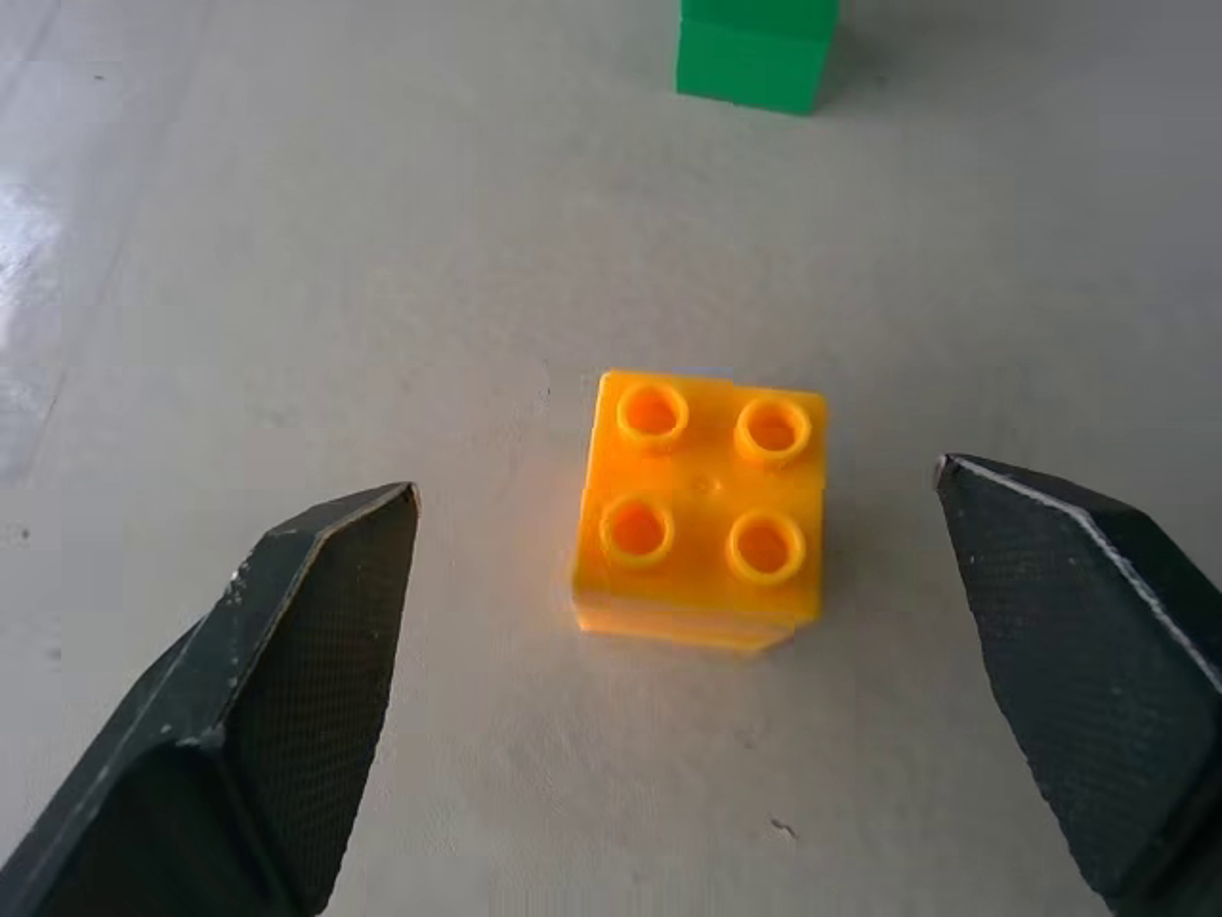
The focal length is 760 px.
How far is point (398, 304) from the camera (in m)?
0.15
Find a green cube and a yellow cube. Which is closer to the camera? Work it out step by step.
Green cube: pixel (758, 46), depth ≈ 15.7 cm
Yellow cube: pixel (705, 530), depth ≈ 9.8 cm
Comparison: 9.8 < 15.7
Closer to the camera: yellow cube
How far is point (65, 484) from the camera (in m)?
0.14
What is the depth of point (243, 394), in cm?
14.5
